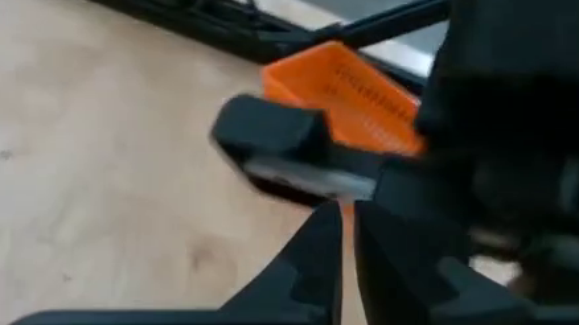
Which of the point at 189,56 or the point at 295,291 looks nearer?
the point at 295,291

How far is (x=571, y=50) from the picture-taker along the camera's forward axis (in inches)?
2.80

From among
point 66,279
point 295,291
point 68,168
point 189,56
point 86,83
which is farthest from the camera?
point 189,56

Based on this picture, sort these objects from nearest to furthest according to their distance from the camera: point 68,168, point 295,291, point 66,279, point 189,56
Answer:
1. point 295,291
2. point 66,279
3. point 68,168
4. point 189,56

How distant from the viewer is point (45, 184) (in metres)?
0.243

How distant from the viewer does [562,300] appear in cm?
9.3

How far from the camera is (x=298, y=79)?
0.316 m

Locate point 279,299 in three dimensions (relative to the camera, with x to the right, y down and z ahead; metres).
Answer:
(-0.001, 0.019, 0.061)

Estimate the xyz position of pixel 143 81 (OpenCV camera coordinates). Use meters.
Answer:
(-0.110, -0.062, 0.324)

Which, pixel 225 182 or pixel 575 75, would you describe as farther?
pixel 225 182

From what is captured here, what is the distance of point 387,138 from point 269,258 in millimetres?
132

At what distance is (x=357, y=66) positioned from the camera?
1.066ft

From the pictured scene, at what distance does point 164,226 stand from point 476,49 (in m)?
0.212

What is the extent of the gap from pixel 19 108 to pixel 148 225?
113 mm

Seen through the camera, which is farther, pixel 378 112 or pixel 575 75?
pixel 378 112

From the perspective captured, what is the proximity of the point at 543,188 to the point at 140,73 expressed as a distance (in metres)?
0.300

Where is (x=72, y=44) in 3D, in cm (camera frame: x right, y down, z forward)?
(-16.3, -8.9, 32.1)

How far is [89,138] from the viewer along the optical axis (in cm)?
27.4

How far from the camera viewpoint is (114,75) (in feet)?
1.036

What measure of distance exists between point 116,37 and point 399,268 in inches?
13.24

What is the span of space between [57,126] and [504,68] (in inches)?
10.49

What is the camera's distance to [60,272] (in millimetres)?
217

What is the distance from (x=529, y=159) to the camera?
9.4cm
